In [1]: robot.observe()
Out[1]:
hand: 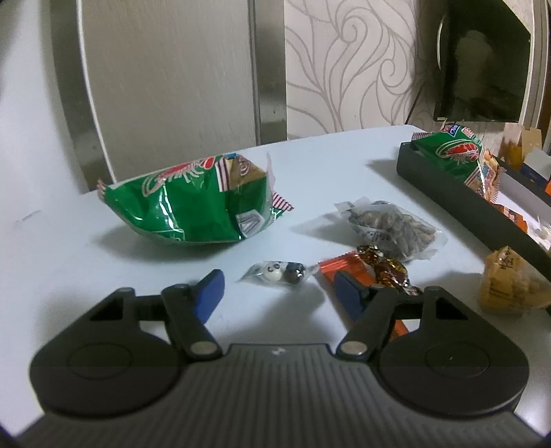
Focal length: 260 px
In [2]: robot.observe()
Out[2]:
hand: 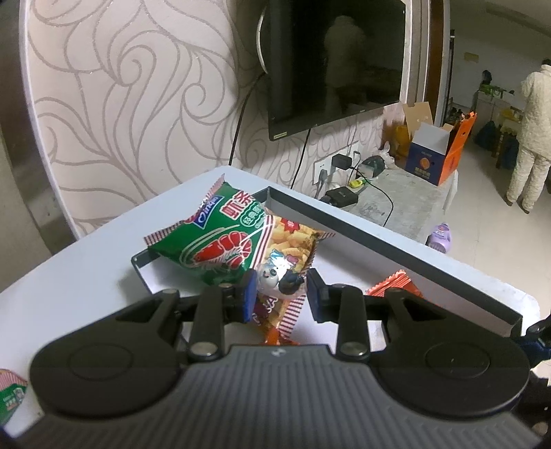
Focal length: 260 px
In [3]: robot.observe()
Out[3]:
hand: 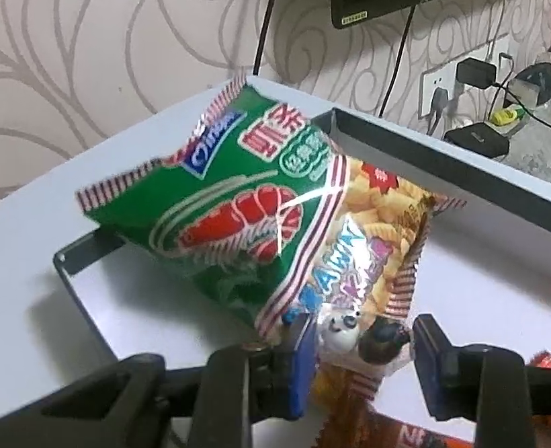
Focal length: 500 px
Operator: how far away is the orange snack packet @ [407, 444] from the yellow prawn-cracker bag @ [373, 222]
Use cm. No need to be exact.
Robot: Around 8 cm
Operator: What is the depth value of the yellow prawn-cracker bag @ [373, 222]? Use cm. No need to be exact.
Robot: Around 19 cm
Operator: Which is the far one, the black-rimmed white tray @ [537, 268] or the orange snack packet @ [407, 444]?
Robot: The black-rimmed white tray
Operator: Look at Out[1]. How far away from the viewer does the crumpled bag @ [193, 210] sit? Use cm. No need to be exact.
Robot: Around 15 cm
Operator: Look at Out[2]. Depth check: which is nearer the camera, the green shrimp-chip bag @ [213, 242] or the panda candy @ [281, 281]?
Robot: The panda candy
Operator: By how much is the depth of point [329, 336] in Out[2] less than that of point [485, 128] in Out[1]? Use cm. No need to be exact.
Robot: 66 cm
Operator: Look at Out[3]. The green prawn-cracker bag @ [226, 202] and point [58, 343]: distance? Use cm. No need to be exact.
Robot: Around 11 cm
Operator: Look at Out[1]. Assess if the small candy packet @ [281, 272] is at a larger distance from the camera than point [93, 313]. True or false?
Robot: True
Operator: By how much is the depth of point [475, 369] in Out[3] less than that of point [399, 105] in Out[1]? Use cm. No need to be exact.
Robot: 51 cm
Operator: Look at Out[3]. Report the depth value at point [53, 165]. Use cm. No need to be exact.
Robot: Around 46 cm
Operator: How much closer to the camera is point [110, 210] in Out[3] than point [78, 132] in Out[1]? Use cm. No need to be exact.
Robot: 11 cm
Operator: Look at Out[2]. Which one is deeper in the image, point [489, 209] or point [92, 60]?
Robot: Point [489, 209]
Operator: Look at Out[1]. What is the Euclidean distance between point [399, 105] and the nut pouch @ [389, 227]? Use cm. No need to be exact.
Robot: Around 57 cm
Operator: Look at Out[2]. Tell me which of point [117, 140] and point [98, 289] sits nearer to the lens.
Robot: Point [98, 289]
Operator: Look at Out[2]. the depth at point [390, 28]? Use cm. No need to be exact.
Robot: Around 78 cm
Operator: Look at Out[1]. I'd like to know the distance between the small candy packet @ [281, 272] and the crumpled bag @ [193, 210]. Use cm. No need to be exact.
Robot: Around 7 cm
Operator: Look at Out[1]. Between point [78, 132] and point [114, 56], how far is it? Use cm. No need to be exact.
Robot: Around 14 cm
